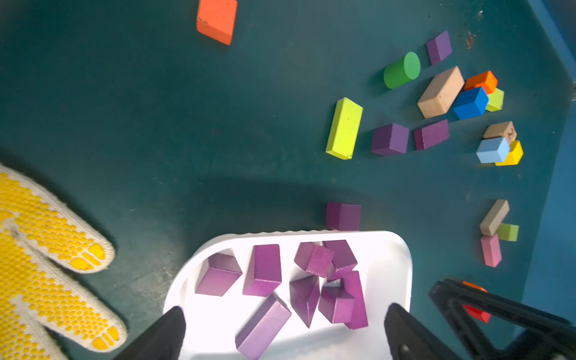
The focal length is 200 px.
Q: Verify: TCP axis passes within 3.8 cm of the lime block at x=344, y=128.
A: no
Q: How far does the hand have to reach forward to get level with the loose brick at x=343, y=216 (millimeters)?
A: Approximately 130 mm.
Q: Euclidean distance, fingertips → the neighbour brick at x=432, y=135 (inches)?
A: Around 12.7 in to the neighbour brick at x=432, y=135.
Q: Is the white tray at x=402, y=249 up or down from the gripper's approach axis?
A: For pointing at the white tray at x=402, y=249, the required vertical shift in the gripper frame is down.
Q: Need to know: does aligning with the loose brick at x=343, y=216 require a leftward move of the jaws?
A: no
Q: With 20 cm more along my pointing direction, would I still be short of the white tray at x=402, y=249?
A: no
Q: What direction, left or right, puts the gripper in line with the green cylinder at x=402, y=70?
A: Easy: right.
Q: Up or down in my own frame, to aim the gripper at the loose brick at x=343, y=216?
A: To aim directly at the loose brick at x=343, y=216, the end effector must shift, in its own frame, down.
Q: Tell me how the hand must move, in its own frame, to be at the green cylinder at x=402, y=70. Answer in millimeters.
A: The TCP reaches the green cylinder at x=402, y=70 after a tool-frame translation of 143 mm to the right, 103 mm up and 219 mm forward.
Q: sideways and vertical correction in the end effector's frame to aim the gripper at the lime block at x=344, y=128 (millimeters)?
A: In the gripper's frame, pointing the fingers straight at the lime block at x=344, y=128 calls for a shift of 69 mm to the right and 47 mm up.
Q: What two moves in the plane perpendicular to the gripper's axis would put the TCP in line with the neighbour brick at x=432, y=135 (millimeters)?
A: It's 216 mm to the right and 28 mm up in the gripper's frame.
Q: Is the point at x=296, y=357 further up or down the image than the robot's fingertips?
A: In the image, the point at x=296, y=357 appears further down.
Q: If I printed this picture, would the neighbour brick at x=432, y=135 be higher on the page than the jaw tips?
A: Yes.
